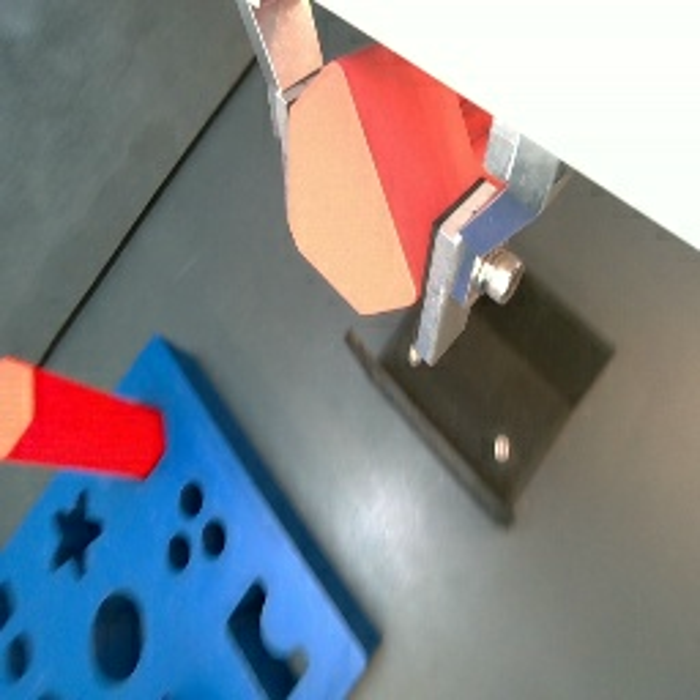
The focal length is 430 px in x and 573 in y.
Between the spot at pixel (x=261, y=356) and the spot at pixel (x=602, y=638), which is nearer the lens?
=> spot at pixel (x=602, y=638)
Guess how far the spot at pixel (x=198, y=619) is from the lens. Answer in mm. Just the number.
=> 271
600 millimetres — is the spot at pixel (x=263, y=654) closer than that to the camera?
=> yes
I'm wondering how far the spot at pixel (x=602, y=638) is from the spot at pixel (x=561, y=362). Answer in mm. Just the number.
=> 127
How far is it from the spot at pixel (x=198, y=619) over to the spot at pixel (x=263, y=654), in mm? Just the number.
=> 46
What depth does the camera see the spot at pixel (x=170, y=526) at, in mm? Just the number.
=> 289
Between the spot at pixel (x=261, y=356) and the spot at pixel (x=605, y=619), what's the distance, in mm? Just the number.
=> 273
